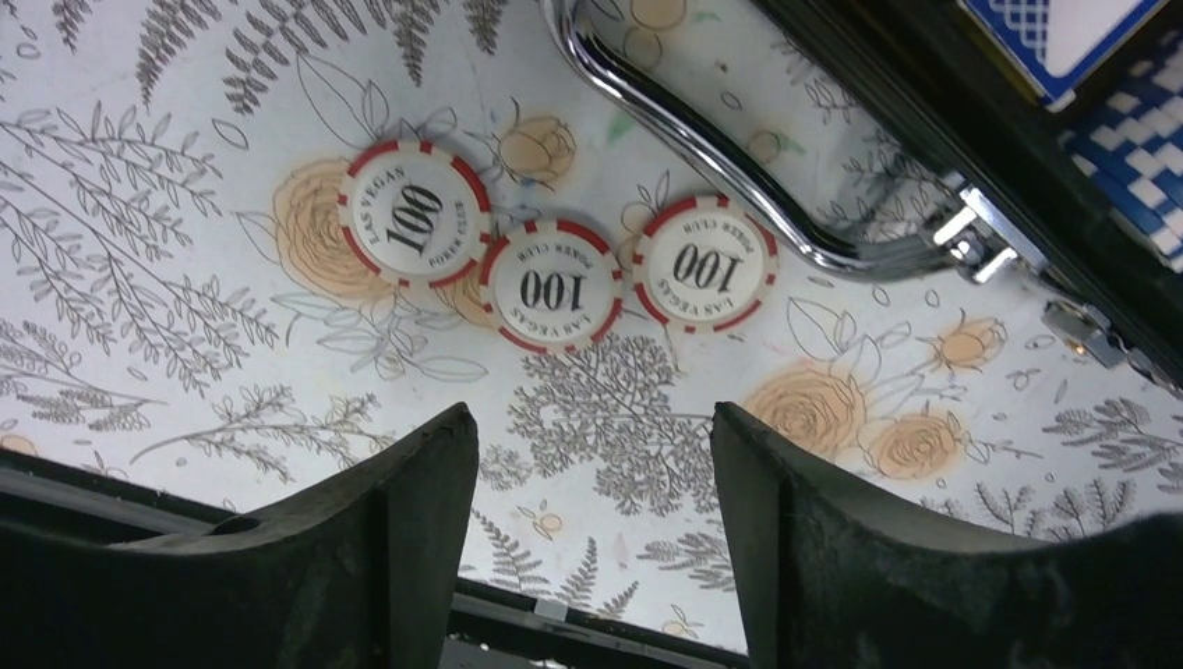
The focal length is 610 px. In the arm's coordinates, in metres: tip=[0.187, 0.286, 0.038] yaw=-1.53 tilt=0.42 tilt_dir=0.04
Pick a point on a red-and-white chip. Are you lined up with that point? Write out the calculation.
Red-and-white chip: at (553, 278)
Where the gripper would land: (594, 350)
Error right in the picture: about -0.011 m
Error up in the picture: about 0.023 m
Picture right, in the arm's axes = (cos(yaw), sin(yaw)) = (cos(-1.53), sin(-1.53)) = (0.041, -0.999)
Picture up, in the arm's axes = (-sin(yaw), cos(yaw)) = (0.999, 0.041)
Move = error right * picture right + error up * picture up = -0.011 * (0.041, -0.999) + 0.023 * (0.999, 0.041) = (0.023, 0.012) m
Target = tip + move = (0.187, 0.286) + (0.023, 0.012) = (0.210, 0.298) m
Length of the move = sqrt(0.023^2 + 0.012^2) = 0.026 m
Lined up (within 0.02 m)? 0.026 >= 0.02, so no
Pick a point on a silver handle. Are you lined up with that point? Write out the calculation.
Silver handle: at (901, 258)
Where the gripper would land: (594, 350)
Error right in the picture: about 0.075 m
Error up in the picture: about 0.035 m
Picture right, in the arm's axes = (cos(yaw), sin(yaw)) = (cos(-1.53), sin(-1.53)) = (0.041, -0.999)
Picture up, in the arm's axes = (-sin(yaw), cos(yaw)) = (0.999, 0.041)
Move = error right * picture right + error up * picture up = 0.075 * (0.041, -0.999) + 0.035 * (0.999, 0.041) = (0.038, -0.073) m
Target = tip + move = (0.187, 0.286) + (0.038, -0.073) = (0.225, 0.213) m
Length of the move = sqrt(0.038^2 + (-0.073)^2) = 0.082 m
Lined up (within 0.02 m)? 0.082 >= 0.02, so no
